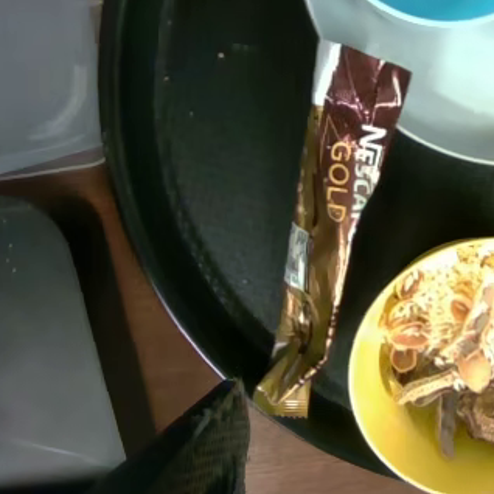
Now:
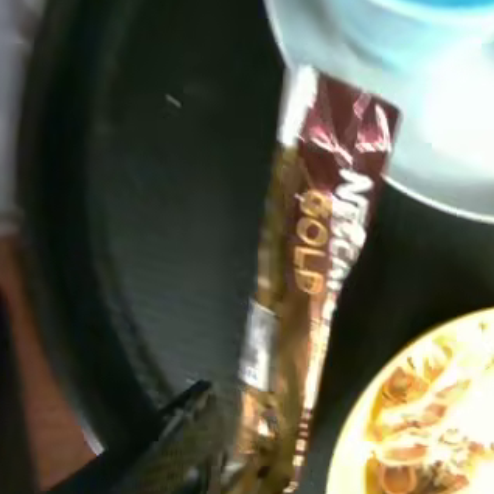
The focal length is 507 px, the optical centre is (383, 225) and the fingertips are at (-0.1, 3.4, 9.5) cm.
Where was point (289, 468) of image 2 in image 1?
[322, 347]
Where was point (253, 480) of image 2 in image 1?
[295, 355]
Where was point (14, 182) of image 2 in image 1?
[99, 125]
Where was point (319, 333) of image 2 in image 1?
[344, 251]
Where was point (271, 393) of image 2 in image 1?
[307, 293]
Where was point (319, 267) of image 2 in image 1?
[343, 201]
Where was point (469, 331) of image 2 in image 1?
[464, 252]
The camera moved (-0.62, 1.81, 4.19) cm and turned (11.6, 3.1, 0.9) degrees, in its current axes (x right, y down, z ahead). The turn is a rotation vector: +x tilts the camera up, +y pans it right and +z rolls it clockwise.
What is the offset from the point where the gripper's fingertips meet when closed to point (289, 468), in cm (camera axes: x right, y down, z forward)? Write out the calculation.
In image 1: (322, 347)
Lens distortion: small
With the camera's turn undone = (322, 347) rotated by (-11.6, -3.1, -0.9) degrees = (291, 466)
Shift in x = 291 - 289 = 2 px, too small to triangulate
Estimated depth ≈ 16.3 cm
Right of the camera = (x - centre x) · depth / focal length = (289 - 383) · 16.3 / 507 = -3.0 cm
Down from the camera = (y - centre y) · depth / focal length = (468 - 225) · 16.3 / 507 = 7.8 cm
From the fingertips = (right, down, depth) - fingertips = (-3.0, 7.8, 16.3) - (-0.1, 3.4, 9.5) = (-2.9, 4.4, 6.8) cm
Between the fingers? no
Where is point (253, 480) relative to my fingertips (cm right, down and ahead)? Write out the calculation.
In image 1: (295, 355)
Lens distortion: small
With the camera's turn undone = (295, 355) rotated by (-11.6, -3.1, -0.9) degrees = (261, 476)
Shift in x = 261 - 253 = 8 px, too small to triangulate
Estimated depth ≈ 17.1 cm
Right of the camera = (x - centre x) · depth / focal length = (253 - 383) · 17.1 / 507 = -4.4 cm
Down from the camera = (y - centre y) · depth / focal length = (480 - 225) · 17.1 / 507 = 8.6 cm
From the fingertips = (right, down, depth) - fingertips = (-4.4, 8.6, 17.1) - (-0.1, 3.4, 9.5) = (-4.3, 5.2, 7.6) cm
Between the fingers? no
